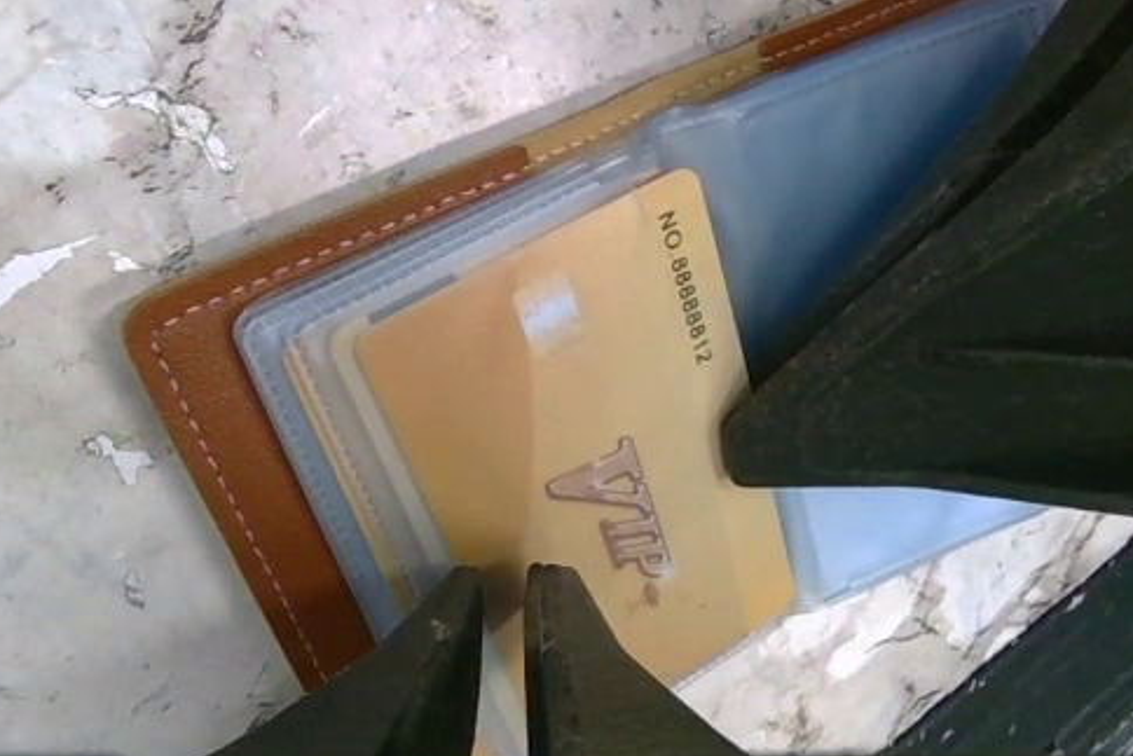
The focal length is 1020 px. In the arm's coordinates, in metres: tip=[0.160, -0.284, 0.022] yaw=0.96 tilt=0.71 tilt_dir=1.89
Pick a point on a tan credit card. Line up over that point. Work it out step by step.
Tan credit card: at (553, 375)
Going straight down, the gripper lands at: (464, 550)
Gap right in the picture ≈ 0.010 m
Gap up in the picture ≈ 0.030 m
Picture right, in the arm's axes = (cos(yaw), sin(yaw)) = (cos(0.96), sin(0.96)) = (0.574, 0.819)
Picture up, in the arm's axes = (-sin(yaw), cos(yaw)) = (-0.819, 0.574)
Move = gap right × picture right + gap up × picture up = 0.010 × (0.574, 0.819) + 0.030 × (-0.819, 0.574) = (-0.019, 0.025) m
Goal = tip + move = (0.160, -0.284) + (-0.019, 0.025) = (0.141, -0.259) m
Length of the move = √((-0.019)² + 0.025²) = 0.031 m
Lined up already (within 0.02 m)? 0.031 ≥ 0.02, so no
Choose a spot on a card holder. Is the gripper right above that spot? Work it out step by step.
Card holder: at (181, 319)
Going straight down, the gripper lands at: (464, 550)
Gap right in the picture ≈ -0.039 m
Gap up in the picture ≈ 0.041 m
Picture right, in the arm's axes = (cos(yaw), sin(yaw)) = (cos(0.96), sin(0.96)) = (0.574, 0.819)
Picture up, in the arm's axes = (-sin(yaw), cos(yaw)) = (-0.819, 0.574)
Move = gap right × picture right + gap up × picture up = -0.039 × (0.574, 0.819) + 0.041 × (-0.819, 0.574) = (-0.056, -0.008) m
Goal = tip + move = (0.160, -0.284) + (-0.056, -0.008) = (0.104, -0.292) m
Length of the move = √((-0.056)² + (-0.008)²) = 0.057 m
Lined up (within 0.02 m)? 0.057 ≥ 0.02, so no
